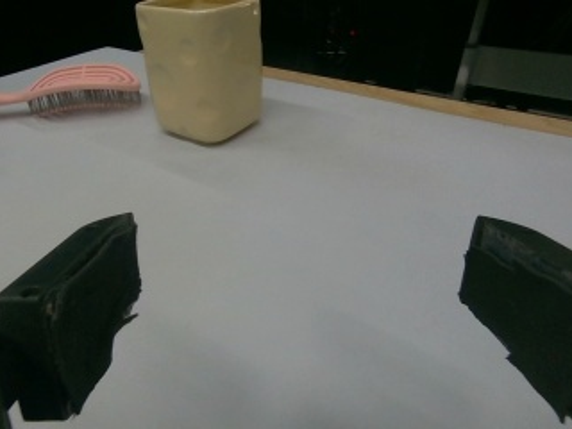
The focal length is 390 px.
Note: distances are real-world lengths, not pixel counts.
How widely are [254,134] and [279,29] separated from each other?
134.8cm

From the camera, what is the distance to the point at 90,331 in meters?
0.07

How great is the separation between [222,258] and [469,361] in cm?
13.6

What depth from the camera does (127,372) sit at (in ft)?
0.56

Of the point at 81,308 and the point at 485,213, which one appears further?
the point at 485,213

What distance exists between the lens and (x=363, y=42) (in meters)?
1.81

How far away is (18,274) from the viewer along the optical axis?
216 millimetres

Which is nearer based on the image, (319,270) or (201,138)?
(319,270)

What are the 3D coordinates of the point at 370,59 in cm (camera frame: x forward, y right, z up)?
(181.5, 38.8, 71.3)

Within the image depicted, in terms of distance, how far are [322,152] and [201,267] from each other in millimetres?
161

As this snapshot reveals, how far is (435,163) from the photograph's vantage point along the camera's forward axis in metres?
0.32

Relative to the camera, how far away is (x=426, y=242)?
244 mm

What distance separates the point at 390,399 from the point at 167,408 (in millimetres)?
93

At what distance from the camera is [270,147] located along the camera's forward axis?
1.124 ft

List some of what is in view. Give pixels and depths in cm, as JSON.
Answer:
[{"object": "cup", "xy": [199, 67], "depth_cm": 29.6}, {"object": "hairbrush", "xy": [31, 93], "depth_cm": 38.2}]

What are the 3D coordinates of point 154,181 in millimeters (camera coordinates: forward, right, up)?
(296, -102, 26)

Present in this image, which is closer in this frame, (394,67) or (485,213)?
(485,213)

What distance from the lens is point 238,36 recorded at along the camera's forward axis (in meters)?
0.31
